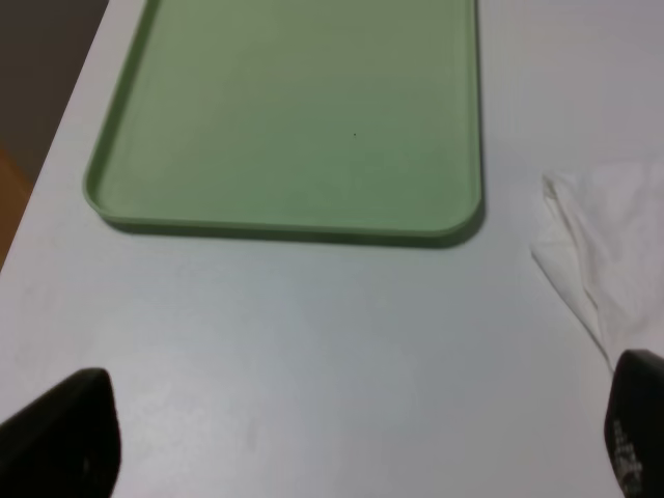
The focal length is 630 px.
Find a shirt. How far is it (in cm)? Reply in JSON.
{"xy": [612, 258], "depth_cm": 35.8}
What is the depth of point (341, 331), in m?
0.346
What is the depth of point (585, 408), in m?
0.312
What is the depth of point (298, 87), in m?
0.457
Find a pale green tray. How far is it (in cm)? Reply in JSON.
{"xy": [292, 114], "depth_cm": 44.3}
